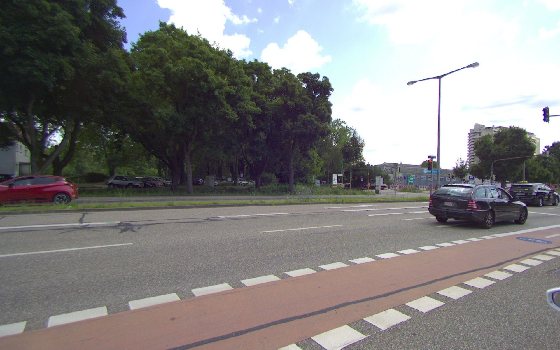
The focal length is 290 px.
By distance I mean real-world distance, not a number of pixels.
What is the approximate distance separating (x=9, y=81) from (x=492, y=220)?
79.2ft

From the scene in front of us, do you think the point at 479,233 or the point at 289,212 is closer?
the point at 479,233

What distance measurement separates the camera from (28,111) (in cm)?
1726

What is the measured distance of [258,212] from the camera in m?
11.0

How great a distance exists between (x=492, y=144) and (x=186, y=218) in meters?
62.6

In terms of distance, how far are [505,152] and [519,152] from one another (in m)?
1.90

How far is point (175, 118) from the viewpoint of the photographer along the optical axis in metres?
20.6

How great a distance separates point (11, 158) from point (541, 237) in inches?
2178

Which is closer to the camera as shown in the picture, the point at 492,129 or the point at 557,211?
the point at 557,211

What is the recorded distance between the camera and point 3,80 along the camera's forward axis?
15.1 meters

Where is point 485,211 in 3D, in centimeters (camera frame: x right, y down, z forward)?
(674, 110, 952)

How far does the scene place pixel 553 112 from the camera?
17810mm

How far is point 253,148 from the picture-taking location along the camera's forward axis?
26.2 meters

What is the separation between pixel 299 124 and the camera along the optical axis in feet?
84.1

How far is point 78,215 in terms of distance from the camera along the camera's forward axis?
9.07 metres

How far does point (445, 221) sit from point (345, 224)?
4.17 metres

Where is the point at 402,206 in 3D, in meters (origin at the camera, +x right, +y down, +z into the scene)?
(6.39, 1.47, 15.27)

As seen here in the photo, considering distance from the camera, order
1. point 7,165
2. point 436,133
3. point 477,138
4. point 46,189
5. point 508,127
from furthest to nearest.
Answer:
point 477,138 > point 508,127 > point 7,165 > point 436,133 > point 46,189

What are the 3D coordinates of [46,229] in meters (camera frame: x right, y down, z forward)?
(-5.68, 1.22, 6.92)

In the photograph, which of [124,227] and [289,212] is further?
[289,212]

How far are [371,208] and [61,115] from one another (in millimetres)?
21301

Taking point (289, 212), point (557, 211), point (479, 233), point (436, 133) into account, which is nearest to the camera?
point (479, 233)

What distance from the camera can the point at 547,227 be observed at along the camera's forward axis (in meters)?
9.45
